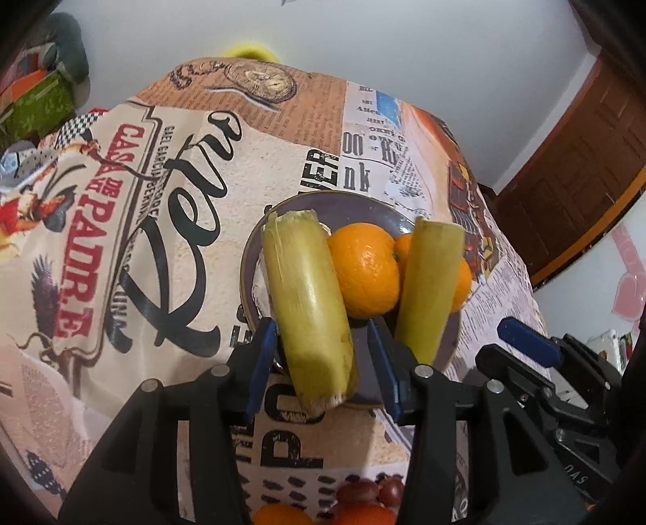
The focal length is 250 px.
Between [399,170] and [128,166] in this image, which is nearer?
[128,166]

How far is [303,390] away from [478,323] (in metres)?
0.21

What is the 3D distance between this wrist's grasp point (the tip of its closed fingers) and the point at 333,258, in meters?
0.04

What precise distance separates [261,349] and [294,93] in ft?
1.32

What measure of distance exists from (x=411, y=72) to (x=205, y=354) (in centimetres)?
140.5

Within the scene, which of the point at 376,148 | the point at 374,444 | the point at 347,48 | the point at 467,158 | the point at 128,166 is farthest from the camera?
the point at 467,158

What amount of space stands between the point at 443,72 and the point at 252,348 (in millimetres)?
1495

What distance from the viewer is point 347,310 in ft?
0.52

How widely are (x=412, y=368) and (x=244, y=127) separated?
0.988ft

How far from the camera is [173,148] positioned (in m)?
0.21

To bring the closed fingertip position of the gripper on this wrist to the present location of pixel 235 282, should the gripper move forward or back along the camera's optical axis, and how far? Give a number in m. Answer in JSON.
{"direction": "forward", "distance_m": 0.040}

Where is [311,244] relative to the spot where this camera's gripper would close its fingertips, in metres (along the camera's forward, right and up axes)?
(0.001, -0.006, 0.043)

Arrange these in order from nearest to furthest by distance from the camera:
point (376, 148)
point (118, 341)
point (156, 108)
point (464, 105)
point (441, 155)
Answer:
1. point (118, 341)
2. point (156, 108)
3. point (376, 148)
4. point (441, 155)
5. point (464, 105)

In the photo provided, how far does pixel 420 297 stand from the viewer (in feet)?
0.45

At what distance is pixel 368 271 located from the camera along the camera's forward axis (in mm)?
146

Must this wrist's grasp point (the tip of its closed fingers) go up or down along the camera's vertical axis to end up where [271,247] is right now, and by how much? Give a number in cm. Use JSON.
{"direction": "up", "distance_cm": 4.2}

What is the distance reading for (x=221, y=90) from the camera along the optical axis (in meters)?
0.27

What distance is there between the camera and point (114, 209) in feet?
0.51

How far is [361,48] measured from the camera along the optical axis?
32.57 inches

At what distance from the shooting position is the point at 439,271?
0.13 meters

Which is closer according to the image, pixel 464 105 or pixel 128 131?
pixel 128 131

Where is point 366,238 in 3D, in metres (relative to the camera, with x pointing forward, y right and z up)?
(0.153, 0.026, 0.013)

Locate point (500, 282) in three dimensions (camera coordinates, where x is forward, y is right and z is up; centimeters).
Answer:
(27.7, 24.1, -3.0)

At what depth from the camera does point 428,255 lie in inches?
5.18

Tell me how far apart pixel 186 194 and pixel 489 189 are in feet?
7.71

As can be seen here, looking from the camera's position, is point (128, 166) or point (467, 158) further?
point (467, 158)

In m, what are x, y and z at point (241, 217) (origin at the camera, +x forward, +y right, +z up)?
(0.208, -0.072, 0.038)
